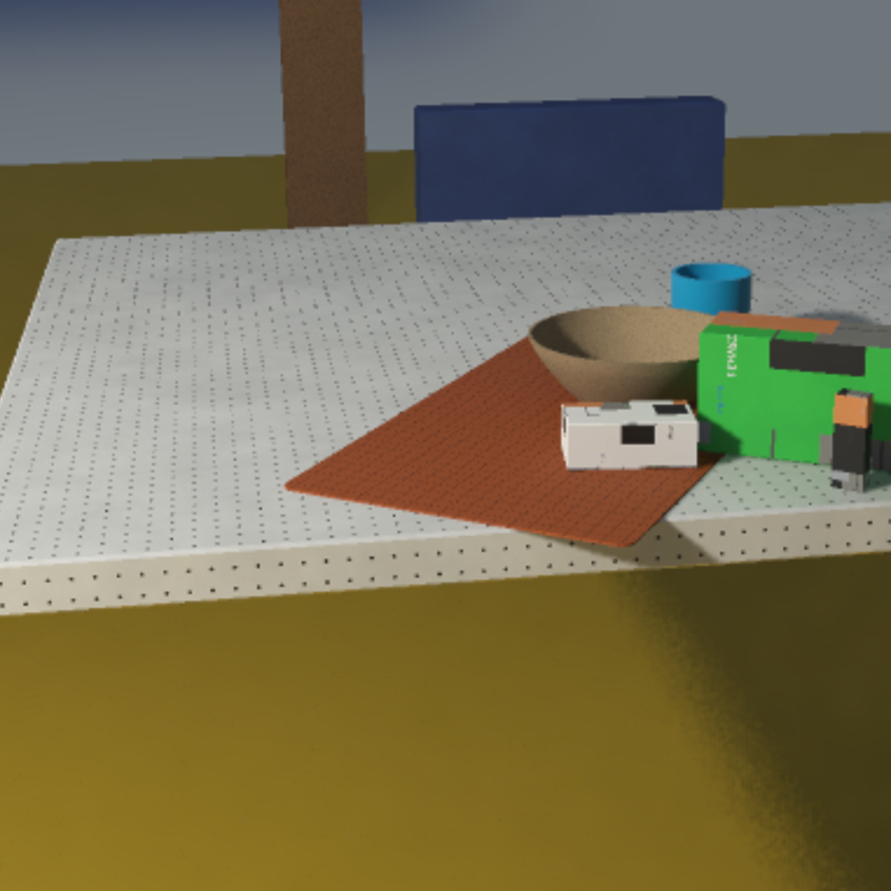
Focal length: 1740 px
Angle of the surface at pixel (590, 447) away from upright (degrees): 0
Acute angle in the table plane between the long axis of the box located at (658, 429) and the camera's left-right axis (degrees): 1
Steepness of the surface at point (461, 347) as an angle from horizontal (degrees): 0
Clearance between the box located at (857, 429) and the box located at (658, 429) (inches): 2.9
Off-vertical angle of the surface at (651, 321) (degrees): 29
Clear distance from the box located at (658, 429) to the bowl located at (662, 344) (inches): 1.3
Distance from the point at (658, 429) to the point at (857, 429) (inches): 4.2
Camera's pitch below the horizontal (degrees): 19
